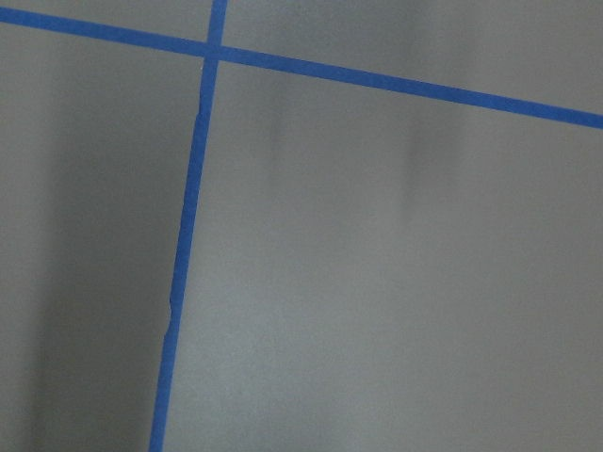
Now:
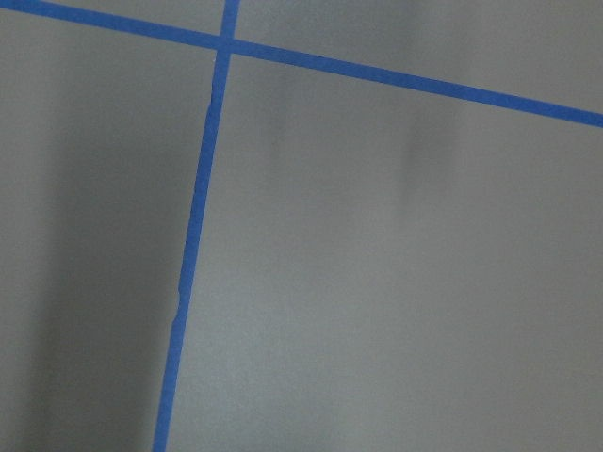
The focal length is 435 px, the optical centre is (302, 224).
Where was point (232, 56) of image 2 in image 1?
[219, 63]
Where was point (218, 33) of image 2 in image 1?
[204, 40]
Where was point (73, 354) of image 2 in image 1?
[65, 369]
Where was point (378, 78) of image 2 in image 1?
[370, 83]
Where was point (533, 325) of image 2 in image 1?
[534, 333]
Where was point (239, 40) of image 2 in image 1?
[227, 46]
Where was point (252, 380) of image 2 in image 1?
[246, 394]
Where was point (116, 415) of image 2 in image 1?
[109, 430]
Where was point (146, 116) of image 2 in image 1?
[133, 126]
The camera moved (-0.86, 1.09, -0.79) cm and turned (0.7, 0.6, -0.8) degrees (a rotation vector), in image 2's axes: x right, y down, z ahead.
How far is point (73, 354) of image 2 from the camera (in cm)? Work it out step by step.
In image 1: (65, 369)
Lens distortion: small
With the camera's turn undone = (65, 369) rotated by (-0.7, -0.6, 0.8) degrees = (56, 372)
Disparity in y = 372 - 354 = 18 px
Pixels from centre = 372 - 224 = 148 px
Depth = (focal length × move down - pixels from centre × move ahead) / disparity = (435 × 1.09 - 148 × (-0.79)) / 18 = (474.15 - (-116.92)) / 18 = 591.07 / 18 = 32.8 cm
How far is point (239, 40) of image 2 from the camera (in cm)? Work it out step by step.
In image 1: (227, 46)
Lens distortion: small
With the camera's turn undone = (227, 46) rotated by (-0.7, -0.6, 0.8) degrees = (225, 51)
Disparity in x = 225 - 239 = -14 px
Pixels from centre = 225 - 302 = -77 px
Depth = (focal length × move right - pixels from centre × move ahead) / disparity = (435 × (-0.86) - (-77) × (-0.79)) / (-14) = (-374.1 - 60.83) / (-14) = -434.93 / (-14) = 31.1 cm
